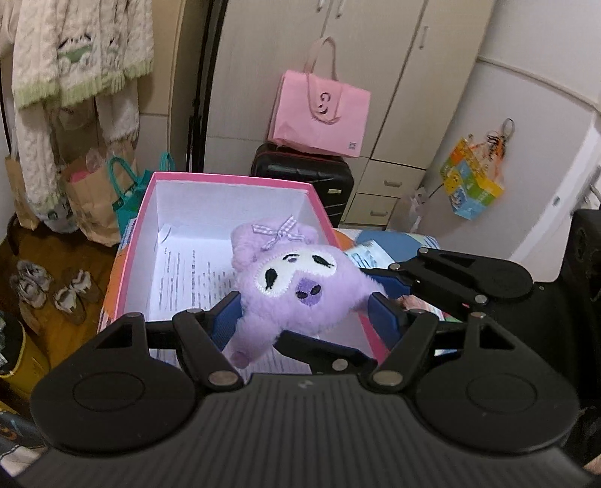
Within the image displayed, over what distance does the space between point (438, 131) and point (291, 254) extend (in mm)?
1262

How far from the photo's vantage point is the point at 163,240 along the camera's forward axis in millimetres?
348

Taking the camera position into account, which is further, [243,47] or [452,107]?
[452,107]

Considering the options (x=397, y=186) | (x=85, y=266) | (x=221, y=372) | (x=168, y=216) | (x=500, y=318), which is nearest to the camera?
(x=221, y=372)

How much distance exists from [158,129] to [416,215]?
1235 mm

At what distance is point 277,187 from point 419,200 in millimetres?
1127

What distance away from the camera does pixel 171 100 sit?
36.97 inches

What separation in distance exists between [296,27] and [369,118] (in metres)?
0.47

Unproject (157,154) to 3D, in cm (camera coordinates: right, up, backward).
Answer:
(-64.1, 34.0, -107.8)

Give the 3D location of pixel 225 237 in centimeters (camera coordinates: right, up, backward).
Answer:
(-10.9, -0.8, -38.2)

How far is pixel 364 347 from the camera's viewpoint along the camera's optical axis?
0.22m

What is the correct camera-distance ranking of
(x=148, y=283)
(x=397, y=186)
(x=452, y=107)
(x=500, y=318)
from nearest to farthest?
1. (x=500, y=318)
2. (x=148, y=283)
3. (x=452, y=107)
4. (x=397, y=186)

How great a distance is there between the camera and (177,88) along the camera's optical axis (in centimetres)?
93.9

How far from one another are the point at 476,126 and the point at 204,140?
1.12 metres

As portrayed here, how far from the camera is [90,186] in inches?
28.90

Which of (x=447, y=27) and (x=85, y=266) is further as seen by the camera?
(x=85, y=266)

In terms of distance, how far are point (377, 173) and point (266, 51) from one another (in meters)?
0.73

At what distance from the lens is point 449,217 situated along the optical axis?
44.03 inches

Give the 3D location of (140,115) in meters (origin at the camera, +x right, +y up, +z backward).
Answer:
(-0.674, 0.480, -0.945)

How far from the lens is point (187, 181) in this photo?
0.31m

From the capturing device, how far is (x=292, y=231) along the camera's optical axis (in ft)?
0.61

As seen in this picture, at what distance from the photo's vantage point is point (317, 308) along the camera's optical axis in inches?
5.31

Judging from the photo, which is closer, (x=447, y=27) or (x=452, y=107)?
(x=447, y=27)
